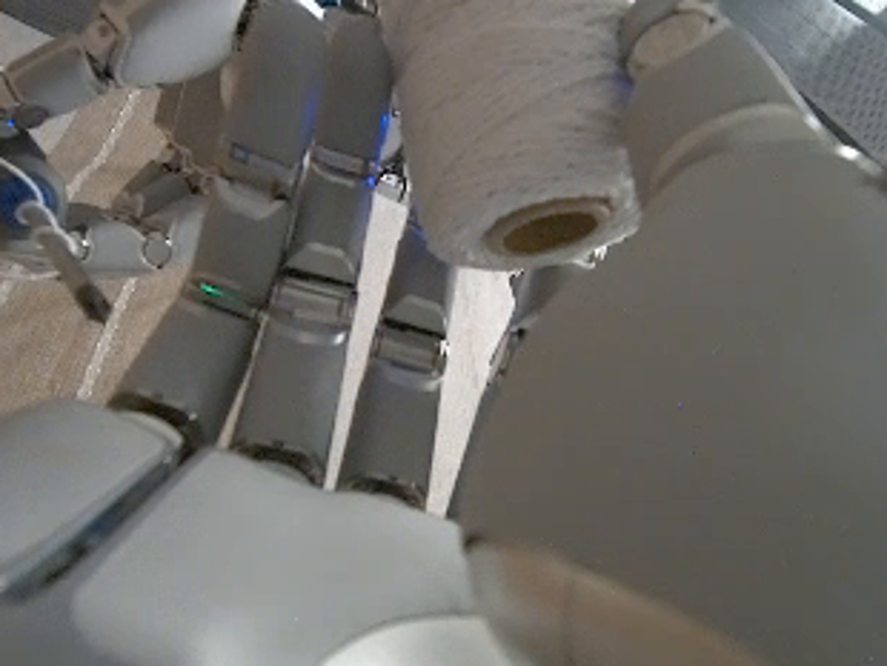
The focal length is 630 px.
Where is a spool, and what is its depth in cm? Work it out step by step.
Pixel: (507, 4)
Opposite edges: (388, 45), (626, 12)
Apparent span = √((626 − 388)² + (45 − 12)²) = 240 px
Physical span ≈ 4.4 cm
Depth = focal length × physical span ÷ apparent span = 630 × 4.4 ÷ 240 = 11.6 cm
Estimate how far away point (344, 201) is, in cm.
11.7
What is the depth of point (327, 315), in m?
0.113
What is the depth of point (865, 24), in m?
1.430
